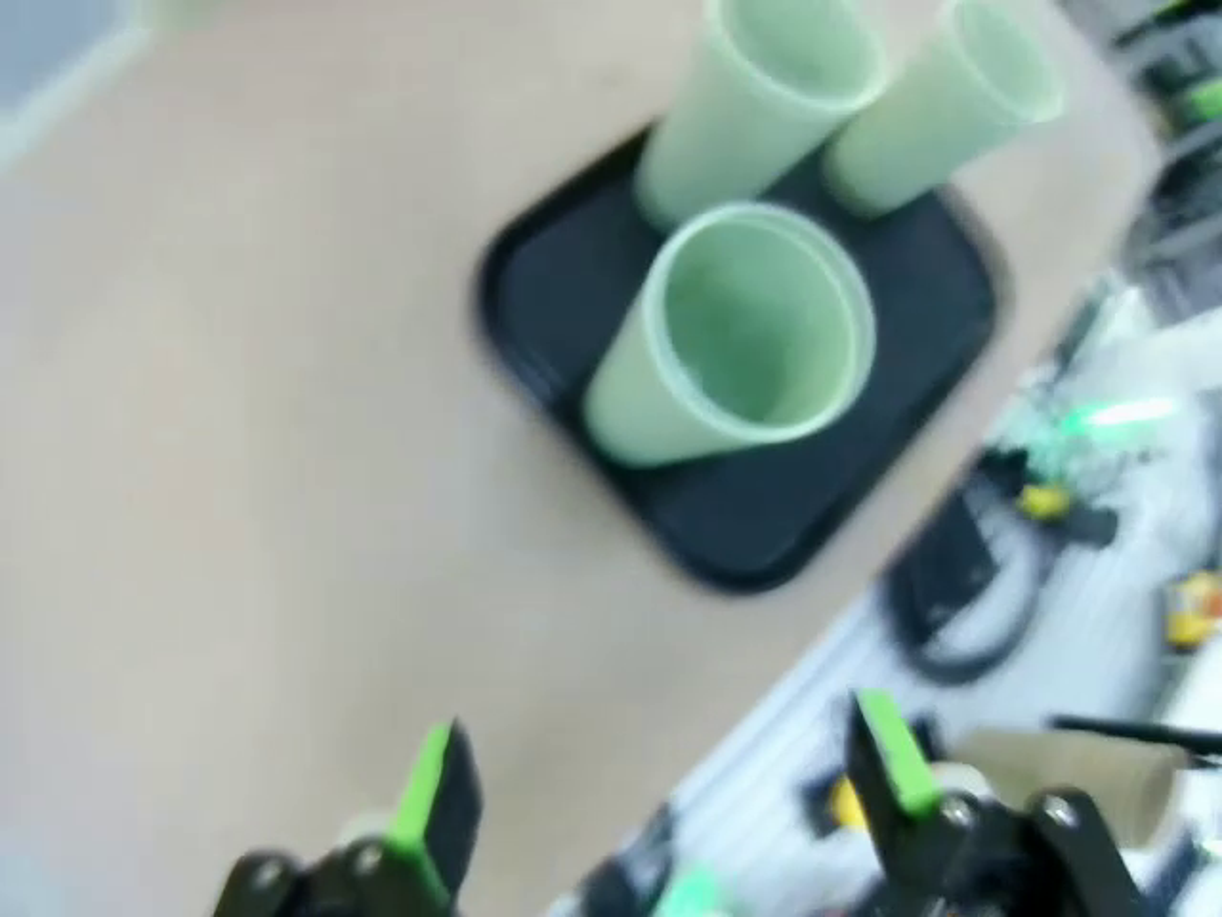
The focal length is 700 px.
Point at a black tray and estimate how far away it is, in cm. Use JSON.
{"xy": [745, 516], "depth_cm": 40.5}
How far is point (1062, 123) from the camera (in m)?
0.514
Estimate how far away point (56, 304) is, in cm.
31.8
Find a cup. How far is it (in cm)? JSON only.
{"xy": [745, 344], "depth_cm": 33.9}
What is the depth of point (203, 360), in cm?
34.1
